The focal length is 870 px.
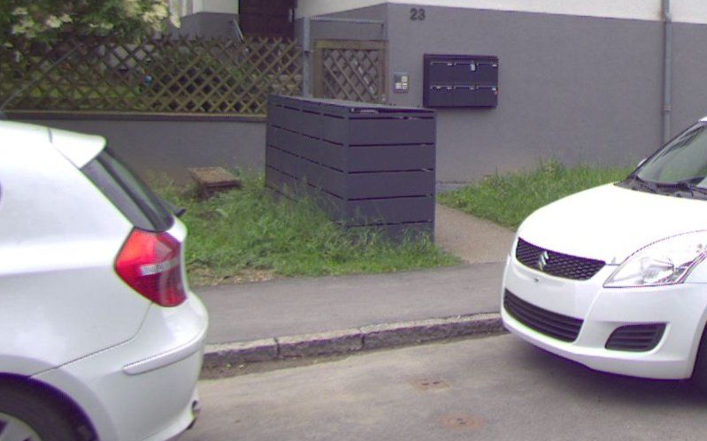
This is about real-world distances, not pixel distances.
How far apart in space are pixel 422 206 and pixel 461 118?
5.10 m

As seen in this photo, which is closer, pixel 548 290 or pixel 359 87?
pixel 548 290

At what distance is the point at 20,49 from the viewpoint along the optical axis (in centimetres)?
912

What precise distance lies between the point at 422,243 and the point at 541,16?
6493 mm

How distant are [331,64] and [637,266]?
304 inches

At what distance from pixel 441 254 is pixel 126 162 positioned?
418cm

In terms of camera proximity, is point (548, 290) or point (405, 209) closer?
point (548, 290)

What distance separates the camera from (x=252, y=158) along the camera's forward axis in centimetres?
1149

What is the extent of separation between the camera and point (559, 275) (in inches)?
183

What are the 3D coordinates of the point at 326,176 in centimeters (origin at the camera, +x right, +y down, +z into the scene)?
(-22, -38, 796)

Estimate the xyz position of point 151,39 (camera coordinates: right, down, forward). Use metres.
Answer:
(-2.08, -1.84, 9.48)

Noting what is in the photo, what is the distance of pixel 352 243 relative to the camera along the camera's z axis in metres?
7.50

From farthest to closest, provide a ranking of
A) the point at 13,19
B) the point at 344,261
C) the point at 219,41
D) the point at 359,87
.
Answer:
the point at 219,41, the point at 359,87, the point at 13,19, the point at 344,261

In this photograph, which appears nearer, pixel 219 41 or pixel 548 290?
pixel 548 290

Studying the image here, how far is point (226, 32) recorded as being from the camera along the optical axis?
15382 mm

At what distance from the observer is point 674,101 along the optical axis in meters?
14.0

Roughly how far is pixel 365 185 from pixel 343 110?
20.2 feet

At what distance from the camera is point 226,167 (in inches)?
450

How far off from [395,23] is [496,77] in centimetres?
176

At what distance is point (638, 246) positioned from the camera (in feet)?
15.2

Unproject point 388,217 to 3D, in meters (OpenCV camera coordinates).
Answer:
(0.31, -0.02, 7.58)

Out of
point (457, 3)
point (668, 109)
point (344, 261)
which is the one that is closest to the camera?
point (344, 261)

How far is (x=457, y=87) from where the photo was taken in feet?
40.5
